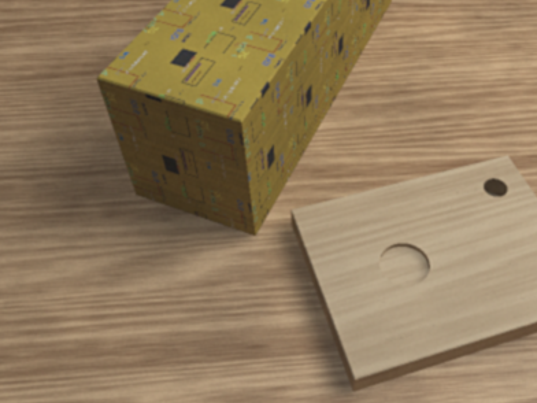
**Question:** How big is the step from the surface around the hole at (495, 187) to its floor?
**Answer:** 0.5 inches

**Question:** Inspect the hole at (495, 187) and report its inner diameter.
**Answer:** 0.5 inches

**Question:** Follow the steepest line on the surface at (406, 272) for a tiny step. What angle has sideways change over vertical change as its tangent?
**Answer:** 90°

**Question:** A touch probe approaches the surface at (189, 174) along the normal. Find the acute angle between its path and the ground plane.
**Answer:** 0°

